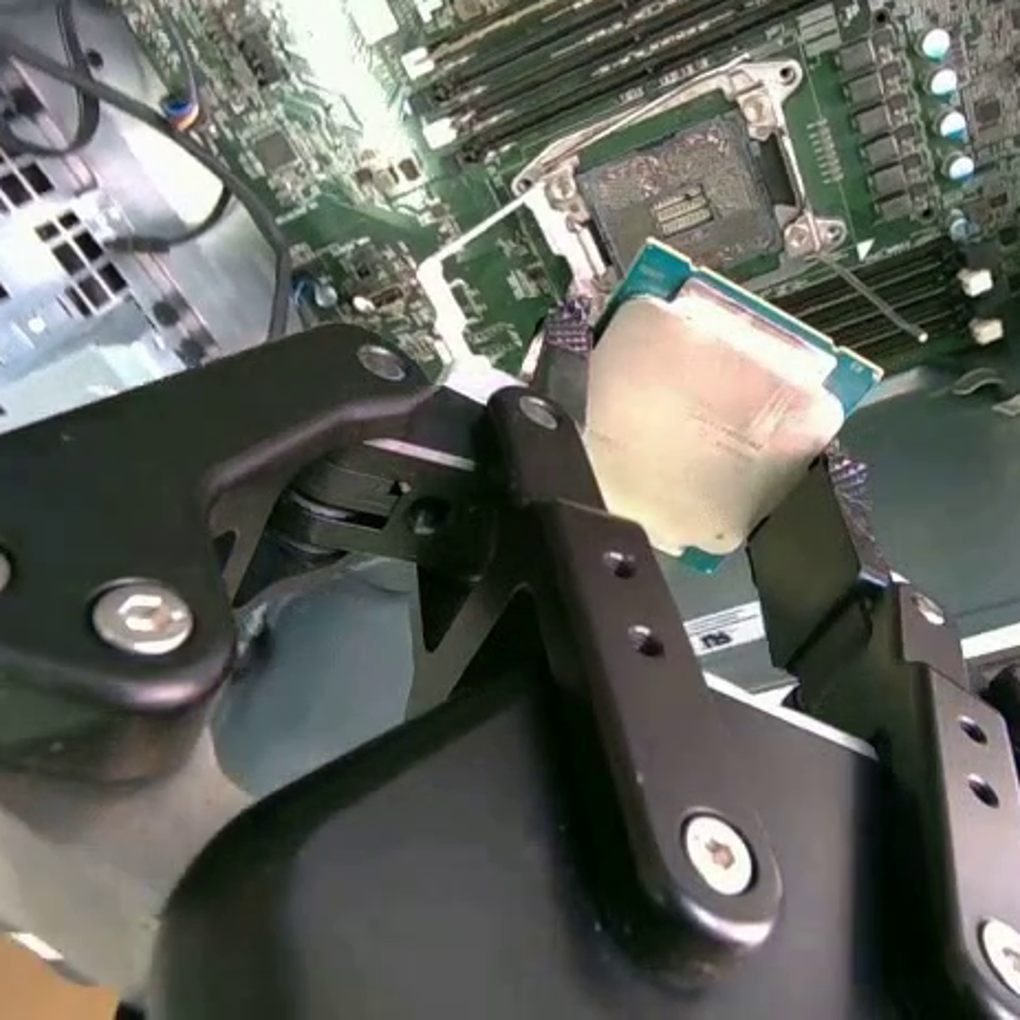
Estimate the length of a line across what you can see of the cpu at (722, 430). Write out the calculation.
Actual size ≈ 4.2 cm
Opposite edges: (591, 355), (799, 475)
Apparent size = √((799 - 591)² + (475 - 355)²) = 240 px
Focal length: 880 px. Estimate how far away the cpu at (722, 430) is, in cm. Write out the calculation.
Distance from the camera = focal length · actual size / apparent size = 880 · 4.2 / 240 = 15.4 cm
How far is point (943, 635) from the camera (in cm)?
11.5
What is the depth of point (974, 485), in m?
0.278
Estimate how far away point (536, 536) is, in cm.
8.9
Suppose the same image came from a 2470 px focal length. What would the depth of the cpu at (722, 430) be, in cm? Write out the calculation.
Distance from the camera = focal length · actual size / apparent size = 2470 · 4.2 / 240 = 43.2 cm
